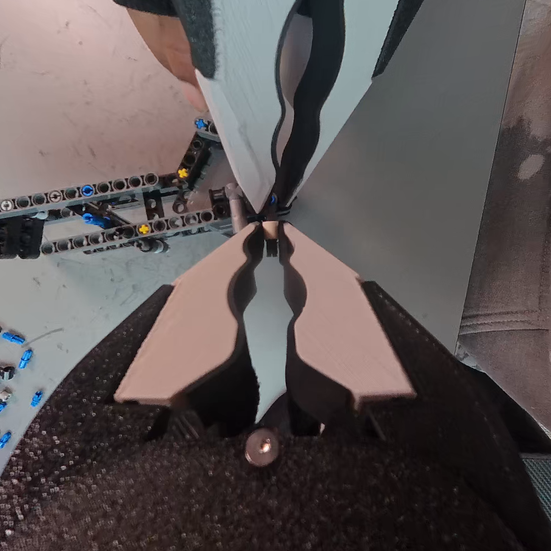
Is the distance from the camera to the small tan-and-black pin at (270, 231) smaller than the distance from the camera to the grey desk at (405, 164)?
Yep
closer one? the spot at pixel (514, 128) / the spot at pixel (285, 229)
The spot at pixel (285, 229)
Judging from the image, how far is the small tan-and-black pin at (270, 231) from the grey desk at (405, 164)? (in cm)
10.6 cm
Give me the range from the camera to the spot at pixel (368, 174). (in cm)
18.8 cm
At what distance from the camera does the spot at pixel (413, 162) appear? (in cm)
18.3 cm
distance from camera to the spot at pixel (48, 119)? (in cm)
20.3 cm
depth of the spot at pixel (170, 81)
(in cm)
18.6 cm
